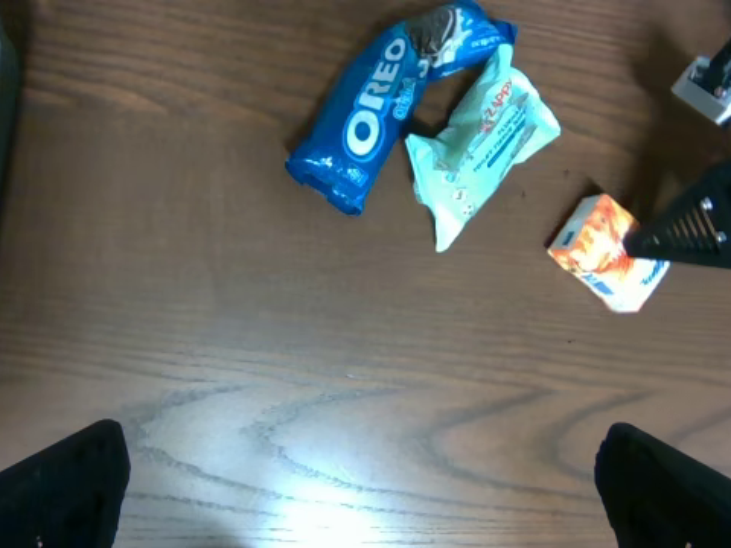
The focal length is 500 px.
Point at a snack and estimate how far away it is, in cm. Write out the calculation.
Position in the image: (622, 276)
Endpoints: (570, 217), (652, 289)
Apparent size = √((652 − 570)² + (289 − 217)²) = 109 px
Physical size ≈ 8.1 cm
Depth = focal length × physical size / apparent size = 500 × 8.1 / 109 = 37.2 cm
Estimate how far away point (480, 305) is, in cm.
36.5
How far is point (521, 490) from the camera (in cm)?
36.9
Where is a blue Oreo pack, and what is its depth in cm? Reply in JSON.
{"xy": [445, 40], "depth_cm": 31.7}
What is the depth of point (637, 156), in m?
0.383
